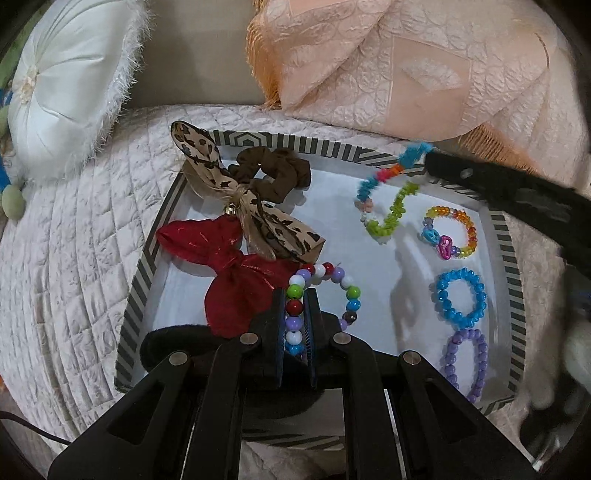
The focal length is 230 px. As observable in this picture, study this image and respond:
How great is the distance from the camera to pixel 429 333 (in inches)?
5.96

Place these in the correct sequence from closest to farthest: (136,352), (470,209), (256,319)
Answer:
(256,319)
(136,352)
(470,209)

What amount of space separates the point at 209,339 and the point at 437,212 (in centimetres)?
22.9

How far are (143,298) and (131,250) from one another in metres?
0.07

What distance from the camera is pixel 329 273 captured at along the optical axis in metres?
0.17

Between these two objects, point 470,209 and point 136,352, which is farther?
point 470,209

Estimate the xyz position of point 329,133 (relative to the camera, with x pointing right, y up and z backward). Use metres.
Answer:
(0.046, 0.133, -0.256)

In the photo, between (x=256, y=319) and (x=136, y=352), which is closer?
(x=256, y=319)

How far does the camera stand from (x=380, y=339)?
0.15m

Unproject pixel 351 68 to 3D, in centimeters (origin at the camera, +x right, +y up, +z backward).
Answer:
(7.1, 20.9, -21.0)

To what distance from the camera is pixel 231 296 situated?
126 millimetres

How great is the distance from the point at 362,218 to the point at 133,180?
0.819 ft

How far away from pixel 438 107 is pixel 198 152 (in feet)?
0.89

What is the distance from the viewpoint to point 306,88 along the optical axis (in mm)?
233

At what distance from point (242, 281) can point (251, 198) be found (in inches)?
2.32

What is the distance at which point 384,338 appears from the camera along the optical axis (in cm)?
15.0

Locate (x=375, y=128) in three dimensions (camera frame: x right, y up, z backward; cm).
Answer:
(10.5, 14.4, -25.0)

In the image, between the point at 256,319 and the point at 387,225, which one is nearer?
the point at 256,319

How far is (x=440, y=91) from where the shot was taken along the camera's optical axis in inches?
7.24

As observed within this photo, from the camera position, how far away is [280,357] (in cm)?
7.2

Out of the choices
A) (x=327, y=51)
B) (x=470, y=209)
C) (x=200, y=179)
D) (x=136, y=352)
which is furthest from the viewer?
(x=470, y=209)

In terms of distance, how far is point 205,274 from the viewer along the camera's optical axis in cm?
16.4

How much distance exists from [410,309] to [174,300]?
18.5 cm
